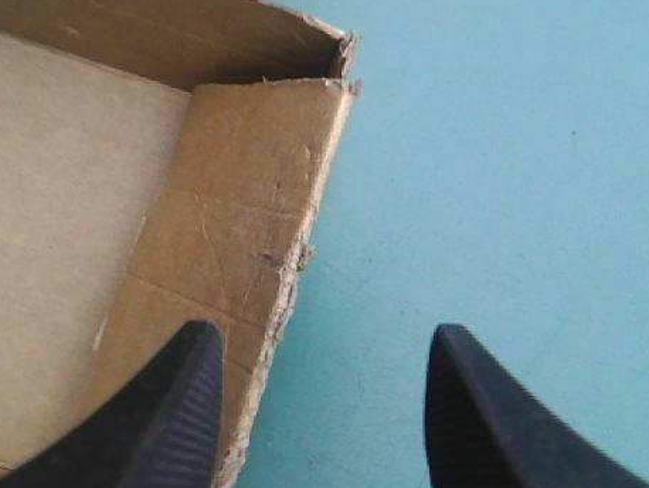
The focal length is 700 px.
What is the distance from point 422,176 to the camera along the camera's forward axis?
0.340 m

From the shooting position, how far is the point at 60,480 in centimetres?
7.4

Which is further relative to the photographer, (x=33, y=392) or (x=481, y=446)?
(x=33, y=392)

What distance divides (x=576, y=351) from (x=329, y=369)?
0.390 feet

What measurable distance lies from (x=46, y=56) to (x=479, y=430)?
0.888ft

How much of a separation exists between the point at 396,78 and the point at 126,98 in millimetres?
129

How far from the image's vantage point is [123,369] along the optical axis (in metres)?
0.270

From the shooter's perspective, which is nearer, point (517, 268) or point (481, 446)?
point (481, 446)

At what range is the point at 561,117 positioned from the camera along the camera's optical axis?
34.9 cm

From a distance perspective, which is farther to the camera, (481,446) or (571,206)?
(571,206)

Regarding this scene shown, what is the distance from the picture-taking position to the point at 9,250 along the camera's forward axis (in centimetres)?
29.6

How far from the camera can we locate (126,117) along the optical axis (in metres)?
0.304

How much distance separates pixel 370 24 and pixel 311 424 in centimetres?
19.3

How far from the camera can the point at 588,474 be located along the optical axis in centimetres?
7.8

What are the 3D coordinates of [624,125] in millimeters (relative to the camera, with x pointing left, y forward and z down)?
(-150, 352, -60)

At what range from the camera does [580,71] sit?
0.351 meters

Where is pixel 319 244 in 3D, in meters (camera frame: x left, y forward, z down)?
(0.002, 0.332, 0.000)

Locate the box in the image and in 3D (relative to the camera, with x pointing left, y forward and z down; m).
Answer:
(6, 206), at (0.134, 0.295, -0.016)
